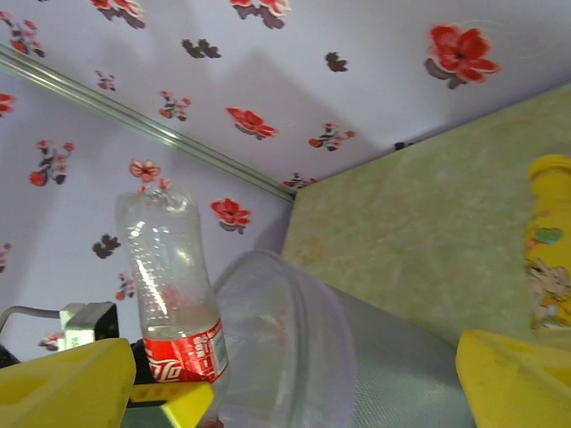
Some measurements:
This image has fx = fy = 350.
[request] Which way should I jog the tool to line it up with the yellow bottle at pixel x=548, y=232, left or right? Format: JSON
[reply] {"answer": "right"}
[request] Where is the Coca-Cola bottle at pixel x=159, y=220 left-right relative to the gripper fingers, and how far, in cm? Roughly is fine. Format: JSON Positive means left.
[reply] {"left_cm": 10}
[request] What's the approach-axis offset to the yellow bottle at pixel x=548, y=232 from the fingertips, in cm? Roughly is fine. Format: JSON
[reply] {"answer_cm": 23}
